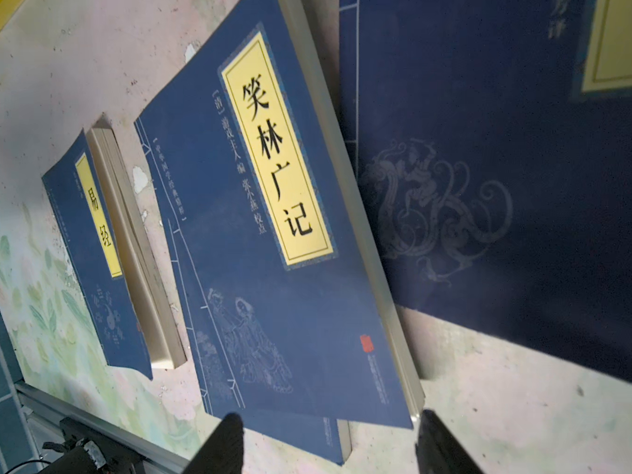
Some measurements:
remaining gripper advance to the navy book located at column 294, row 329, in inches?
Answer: ~2.6 inches
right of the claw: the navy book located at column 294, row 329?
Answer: Nope
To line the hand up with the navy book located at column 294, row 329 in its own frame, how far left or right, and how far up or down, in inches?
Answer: 0.6 inches to the left / 0.9 inches down
